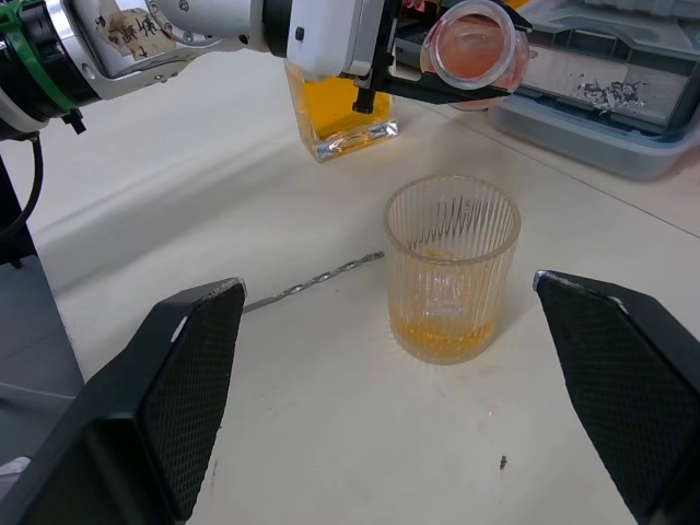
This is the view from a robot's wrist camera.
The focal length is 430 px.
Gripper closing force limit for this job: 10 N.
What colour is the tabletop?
The tabletop is off-white.
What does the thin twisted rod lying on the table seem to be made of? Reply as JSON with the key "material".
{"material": "metal"}
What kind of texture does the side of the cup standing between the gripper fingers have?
Vertical ribs
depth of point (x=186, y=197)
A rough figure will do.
It's roughly 395 millimetres from the lens.
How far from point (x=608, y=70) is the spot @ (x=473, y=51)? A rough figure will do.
Just about 183 millimetres.
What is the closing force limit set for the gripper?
10 N
